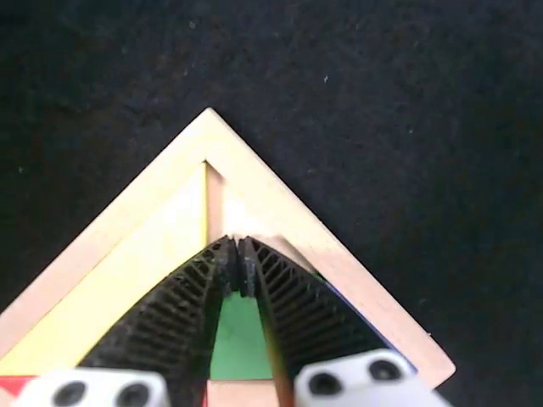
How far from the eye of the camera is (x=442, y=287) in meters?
0.133

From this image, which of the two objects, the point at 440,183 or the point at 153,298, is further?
the point at 440,183

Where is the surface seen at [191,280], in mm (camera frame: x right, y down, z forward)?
(-20, 23, 105)

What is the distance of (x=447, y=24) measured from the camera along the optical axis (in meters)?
0.109

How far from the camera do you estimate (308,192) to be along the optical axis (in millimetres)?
120

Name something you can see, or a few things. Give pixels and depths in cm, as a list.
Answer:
- yellow triangle [128, 289]: 12.5 cm

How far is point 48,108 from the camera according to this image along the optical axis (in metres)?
0.108

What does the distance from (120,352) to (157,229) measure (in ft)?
0.140

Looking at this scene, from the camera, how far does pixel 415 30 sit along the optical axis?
10.9 cm

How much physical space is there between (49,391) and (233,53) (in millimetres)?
90

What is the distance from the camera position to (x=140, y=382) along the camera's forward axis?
74mm

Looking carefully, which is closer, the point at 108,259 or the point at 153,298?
the point at 153,298

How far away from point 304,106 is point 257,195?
0.030 m

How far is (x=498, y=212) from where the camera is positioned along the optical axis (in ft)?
0.416

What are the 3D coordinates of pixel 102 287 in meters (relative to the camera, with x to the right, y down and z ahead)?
(-0.053, 0.029, 0.124)

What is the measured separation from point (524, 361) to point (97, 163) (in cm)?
16.7

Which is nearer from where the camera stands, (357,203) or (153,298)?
(153,298)

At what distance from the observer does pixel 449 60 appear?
112mm
